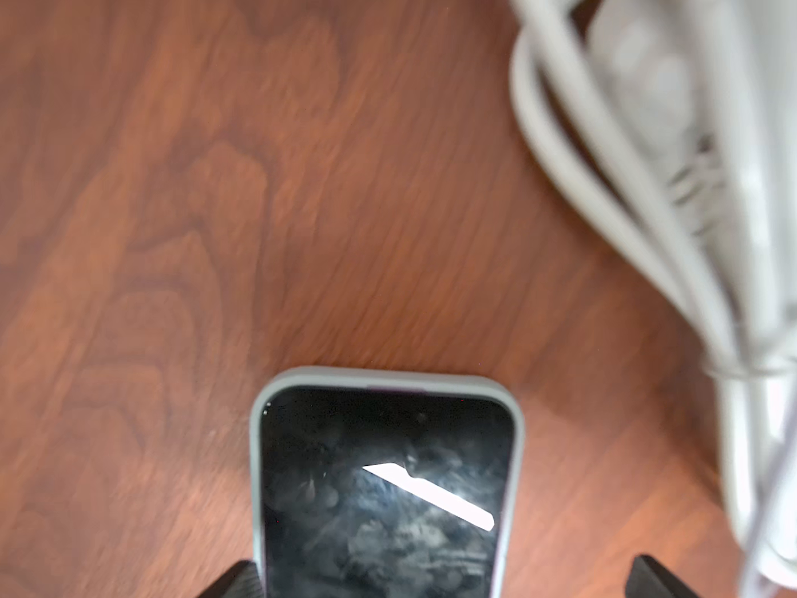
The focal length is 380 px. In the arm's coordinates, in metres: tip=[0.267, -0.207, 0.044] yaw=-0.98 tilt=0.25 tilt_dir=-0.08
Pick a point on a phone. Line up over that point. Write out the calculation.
Phone: at (385, 457)
Going straight down, the gripper lands at: (438, 506)
Error right in the picture: about -0.015 m
Error up in the picture: about 0.017 m
Picture right, in the arm's axes = (cos(yaw), sin(yaw)) = (cos(-0.98), sin(-0.98)) = (0.557, -0.830)
Picture up, in the arm's axes = (-sin(yaw), cos(yaw)) = (0.830, 0.557)
Move = error right * picture right + error up * picture up = -0.015 * (0.557, -0.830) + 0.017 * (0.830, 0.557) = (0.006, 0.022) m
Goal = tip + move = (0.267, -0.207) + (0.006, 0.022) = (0.273, -0.185) m
Distance to move = sqrt(0.006^2 + 0.022^2) = 0.023 m
Lined up before moving (within 0.02 m)? 0.023 >= 0.02, so no
